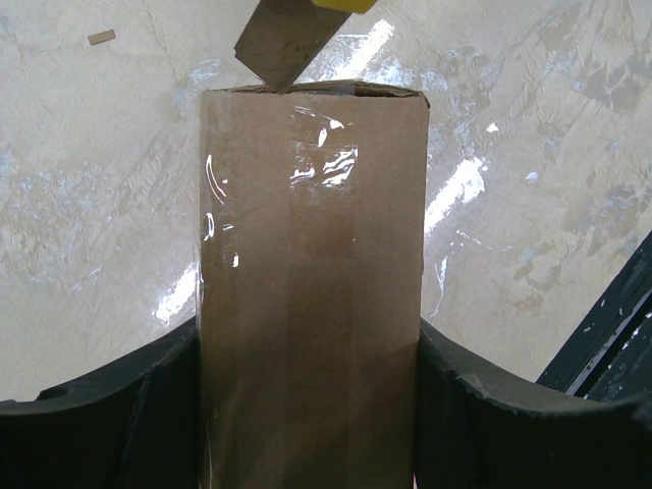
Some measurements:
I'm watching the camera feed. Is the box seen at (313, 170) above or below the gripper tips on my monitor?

Above.

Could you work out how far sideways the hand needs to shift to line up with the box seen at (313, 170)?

Right: 0.3 cm.

